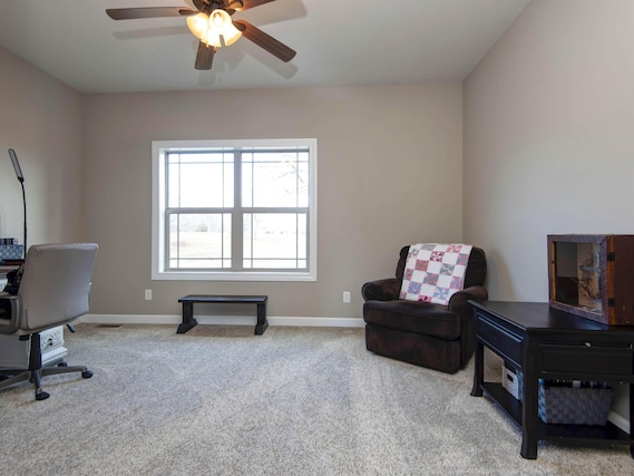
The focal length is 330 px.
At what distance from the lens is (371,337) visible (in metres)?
2.81

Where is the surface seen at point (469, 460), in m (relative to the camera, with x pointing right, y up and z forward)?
(0.71, -1.05, 1.55)

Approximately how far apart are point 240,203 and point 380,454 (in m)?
2.97

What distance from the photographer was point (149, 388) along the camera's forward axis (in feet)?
7.21

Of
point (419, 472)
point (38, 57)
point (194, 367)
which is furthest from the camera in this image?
point (38, 57)

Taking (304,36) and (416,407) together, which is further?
(304,36)

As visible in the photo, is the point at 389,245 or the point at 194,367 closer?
the point at 194,367

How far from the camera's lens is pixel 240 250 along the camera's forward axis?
12.7ft

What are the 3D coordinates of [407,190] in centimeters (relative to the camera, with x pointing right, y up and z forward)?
(101, 54, 367)

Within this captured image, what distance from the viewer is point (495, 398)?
1.94m

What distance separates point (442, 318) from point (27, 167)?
4043 mm

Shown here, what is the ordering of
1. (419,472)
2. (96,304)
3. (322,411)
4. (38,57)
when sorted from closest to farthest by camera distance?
(419,472) < (322,411) < (38,57) < (96,304)

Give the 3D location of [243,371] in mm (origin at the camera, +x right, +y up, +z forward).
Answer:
(-567, -1026, 2484)

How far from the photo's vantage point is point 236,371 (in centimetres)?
248

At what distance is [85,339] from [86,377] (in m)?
1.06

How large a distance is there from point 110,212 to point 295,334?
2.61m

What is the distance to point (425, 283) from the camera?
2988 millimetres

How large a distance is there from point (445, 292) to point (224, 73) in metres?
3.05

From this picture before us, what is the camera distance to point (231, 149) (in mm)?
3841

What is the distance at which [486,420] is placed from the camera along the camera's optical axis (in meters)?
1.87

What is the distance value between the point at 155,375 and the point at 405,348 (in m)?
1.93

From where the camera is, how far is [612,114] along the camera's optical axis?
5.64 ft

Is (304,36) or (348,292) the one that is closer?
(304,36)
